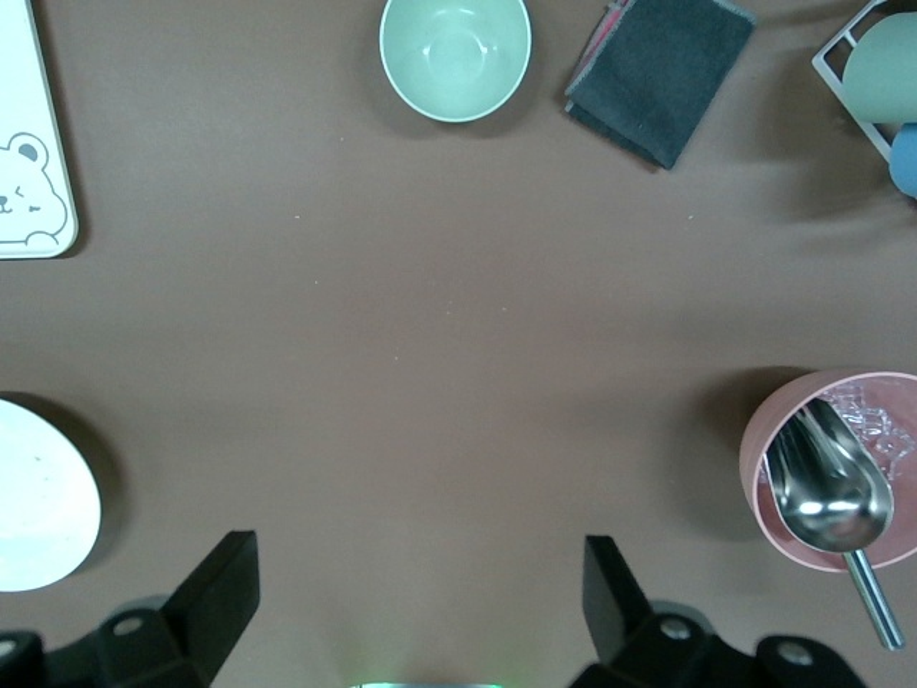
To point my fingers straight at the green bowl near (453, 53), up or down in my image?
up

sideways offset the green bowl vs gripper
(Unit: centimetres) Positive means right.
+0.7

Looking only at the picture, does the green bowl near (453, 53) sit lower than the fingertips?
no

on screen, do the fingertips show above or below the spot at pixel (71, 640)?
above

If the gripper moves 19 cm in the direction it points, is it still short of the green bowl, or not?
yes

